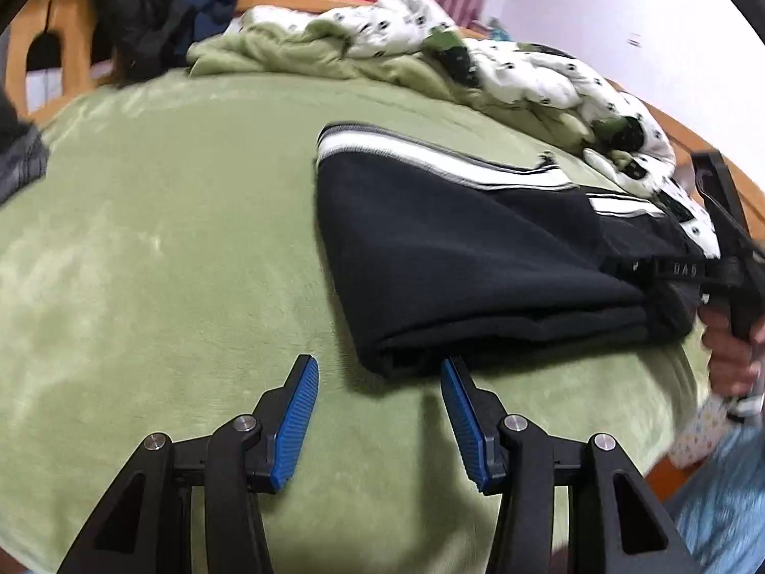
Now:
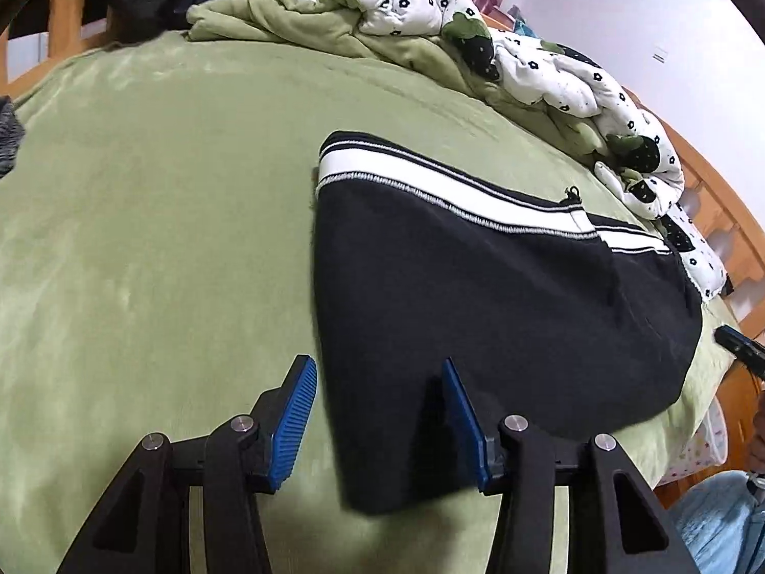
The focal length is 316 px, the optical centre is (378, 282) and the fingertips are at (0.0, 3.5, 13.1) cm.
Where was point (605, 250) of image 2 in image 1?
[586, 204]
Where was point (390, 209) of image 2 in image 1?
[378, 175]
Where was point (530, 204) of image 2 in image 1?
[508, 169]
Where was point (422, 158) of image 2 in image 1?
[408, 136]
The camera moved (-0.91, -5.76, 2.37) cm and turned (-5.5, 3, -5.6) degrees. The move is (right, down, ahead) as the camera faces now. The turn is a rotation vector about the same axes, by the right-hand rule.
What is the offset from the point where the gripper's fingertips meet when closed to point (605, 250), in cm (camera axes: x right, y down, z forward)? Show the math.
Match in image 1: (586, 204)
Lens distortion: too large to triangulate
Depth by eye ~ 23.3 cm
Right of the camera ~ 20.8 cm
Down from the camera ~ -3.0 cm
Offset = (right, down, depth) - fingertips = (20.8, -3.0, 23.3) - (0.0, 3.5, 13.1) = (20.8, -6.5, 10.2) cm
Would closing now pinch that exact spot? no
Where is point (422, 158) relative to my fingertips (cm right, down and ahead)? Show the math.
Match in image 1: (408, 136)
Lens distortion: too large to triangulate
Depth by eye ~ 24.0 cm
Right of the camera ~ 3.6 cm
Down from the camera ~ -10.1 cm
Offset = (right, down, depth) - fingertips = (3.6, -10.1, 24.0) - (0.0, 3.5, 13.1) = (3.6, -13.6, 10.9) cm
Would closing now pinch that exact spot? no
